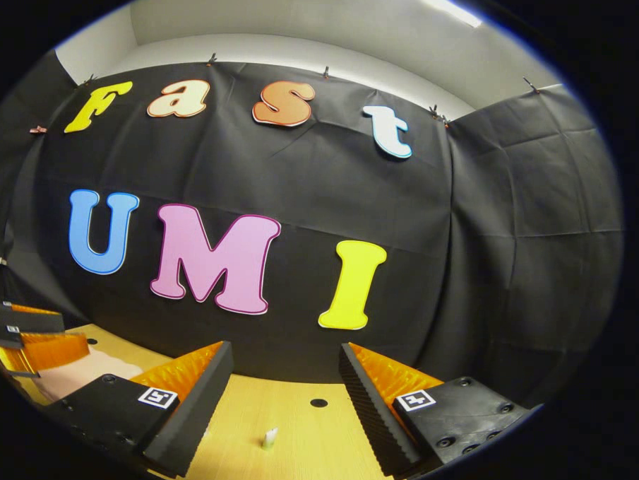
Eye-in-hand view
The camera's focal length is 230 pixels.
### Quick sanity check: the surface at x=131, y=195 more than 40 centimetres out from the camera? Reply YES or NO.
YES

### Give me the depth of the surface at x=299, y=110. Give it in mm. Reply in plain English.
The surface at x=299, y=110 has a depth from the camera of 666 millimetres.

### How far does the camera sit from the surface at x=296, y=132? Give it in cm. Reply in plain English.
The camera sees the surface at x=296, y=132 at a depth of 66 centimetres.

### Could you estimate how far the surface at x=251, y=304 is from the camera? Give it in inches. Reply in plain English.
The camera is separated from the surface at x=251, y=304 by 23 inches.

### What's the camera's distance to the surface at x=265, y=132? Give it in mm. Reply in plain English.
The surface at x=265, y=132 appears at a camera distance of 630 millimetres.

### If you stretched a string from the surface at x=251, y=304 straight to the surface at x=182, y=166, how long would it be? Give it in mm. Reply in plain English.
The Euclidean distance from the surface at x=251, y=304 to the surface at x=182, y=166 measures 511 millimetres.

